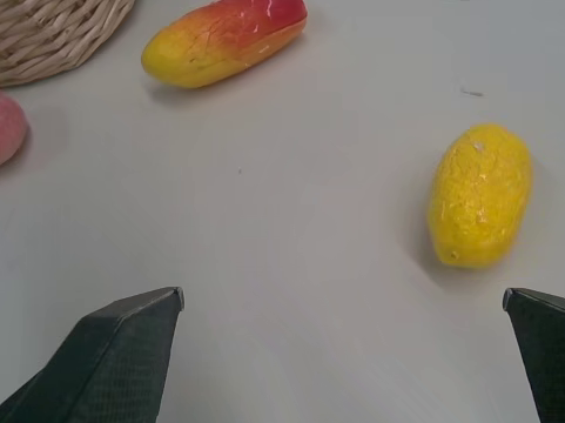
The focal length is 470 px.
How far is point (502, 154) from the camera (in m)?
0.22
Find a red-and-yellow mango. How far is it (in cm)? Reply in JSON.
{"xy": [234, 32], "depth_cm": 30.7}
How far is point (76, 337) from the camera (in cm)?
7.0
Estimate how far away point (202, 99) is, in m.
0.34
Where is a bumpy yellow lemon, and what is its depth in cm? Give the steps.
Position in the image: (482, 181)
Opposite edges: (434, 183), (524, 211)
Size in the image = √((524 - 434)² + (211 - 183)²) = 94 px
Actual size ≈ 4.3 cm
Depth = focal length · actual size / size in the image = 470 · 4.3 / 94 = 21.5 cm
